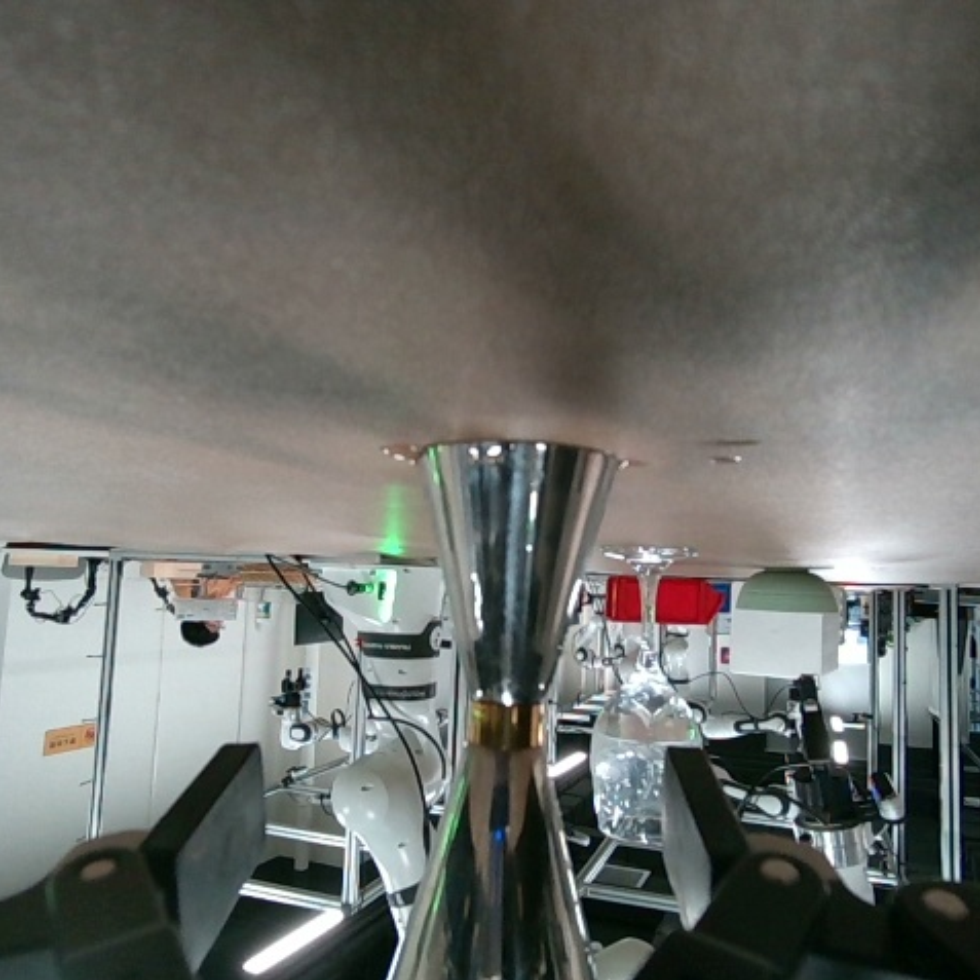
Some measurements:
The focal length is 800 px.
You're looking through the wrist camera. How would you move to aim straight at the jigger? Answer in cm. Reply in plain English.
The offset is 1.1 cm right and 6.3 cm up.
